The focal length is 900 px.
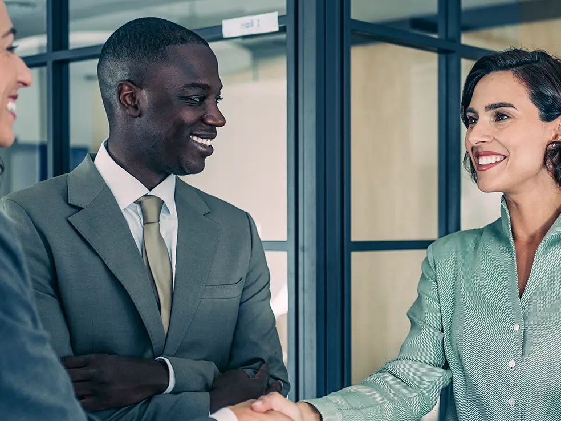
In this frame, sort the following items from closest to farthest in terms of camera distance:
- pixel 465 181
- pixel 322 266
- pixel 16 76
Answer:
pixel 16 76, pixel 322 266, pixel 465 181

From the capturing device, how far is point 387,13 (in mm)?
2576

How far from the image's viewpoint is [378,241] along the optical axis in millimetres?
2569

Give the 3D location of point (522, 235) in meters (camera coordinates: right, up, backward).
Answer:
(0.50, -0.05, -1.83)

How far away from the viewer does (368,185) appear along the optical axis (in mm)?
2547

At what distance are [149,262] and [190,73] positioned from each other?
402 mm

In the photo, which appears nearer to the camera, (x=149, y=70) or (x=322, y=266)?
(x=149, y=70)

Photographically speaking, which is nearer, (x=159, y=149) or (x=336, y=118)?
(x=159, y=149)

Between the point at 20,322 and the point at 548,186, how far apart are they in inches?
46.4

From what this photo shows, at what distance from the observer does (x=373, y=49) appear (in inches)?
99.6

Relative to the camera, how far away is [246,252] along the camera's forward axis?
1861 mm

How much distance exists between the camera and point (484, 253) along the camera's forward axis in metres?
1.78

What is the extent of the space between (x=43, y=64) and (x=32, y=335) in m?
2.15

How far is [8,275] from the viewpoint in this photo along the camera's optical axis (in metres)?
1.03

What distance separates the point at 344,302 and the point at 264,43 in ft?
2.45

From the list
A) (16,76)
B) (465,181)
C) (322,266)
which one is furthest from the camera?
(465,181)

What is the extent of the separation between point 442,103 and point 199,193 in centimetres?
111

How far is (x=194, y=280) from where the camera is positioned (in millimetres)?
1753

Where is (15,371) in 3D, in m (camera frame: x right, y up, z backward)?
(-0.29, -0.18, -1.01)

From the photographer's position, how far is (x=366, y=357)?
257cm

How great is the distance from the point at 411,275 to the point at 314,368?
21.4 inches

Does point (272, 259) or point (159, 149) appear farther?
point (272, 259)

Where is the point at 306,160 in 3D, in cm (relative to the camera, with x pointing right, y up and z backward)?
(7, 13, -235)
